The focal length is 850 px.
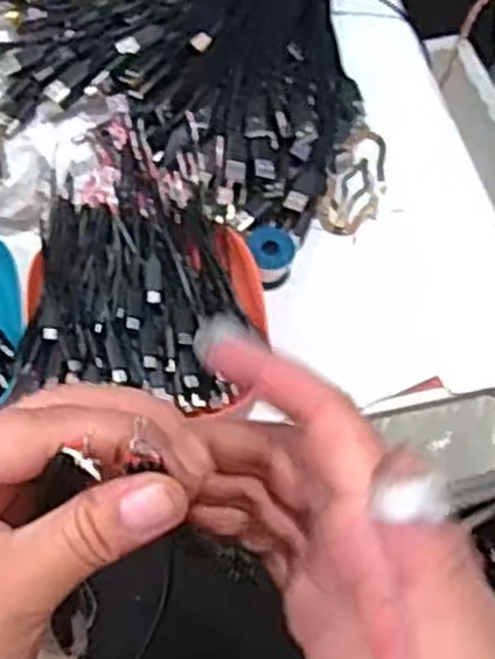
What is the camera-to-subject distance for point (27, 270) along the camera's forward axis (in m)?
0.499

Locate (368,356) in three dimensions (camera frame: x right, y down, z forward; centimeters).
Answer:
(7.0, 1.7, 53.4)

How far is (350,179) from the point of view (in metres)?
0.585

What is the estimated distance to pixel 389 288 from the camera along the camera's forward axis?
55.8 cm

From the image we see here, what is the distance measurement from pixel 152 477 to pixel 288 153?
373 mm

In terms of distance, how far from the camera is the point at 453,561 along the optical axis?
0.690 feet

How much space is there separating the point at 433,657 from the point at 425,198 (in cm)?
41.7

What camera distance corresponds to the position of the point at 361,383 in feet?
1.719

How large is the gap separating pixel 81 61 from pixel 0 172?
0.310ft

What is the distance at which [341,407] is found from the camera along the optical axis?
25.8 cm

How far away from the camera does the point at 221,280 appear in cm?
49.9

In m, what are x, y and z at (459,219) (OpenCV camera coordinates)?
(0.132, -0.069, 0.584)

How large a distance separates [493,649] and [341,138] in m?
0.432

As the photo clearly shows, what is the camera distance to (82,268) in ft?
1.628

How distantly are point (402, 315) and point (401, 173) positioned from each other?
108 mm

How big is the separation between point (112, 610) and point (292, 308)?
0.716 ft

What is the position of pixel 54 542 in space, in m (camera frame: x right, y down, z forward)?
(-0.052, 0.058, 0.223)

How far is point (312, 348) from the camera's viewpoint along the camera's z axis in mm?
533
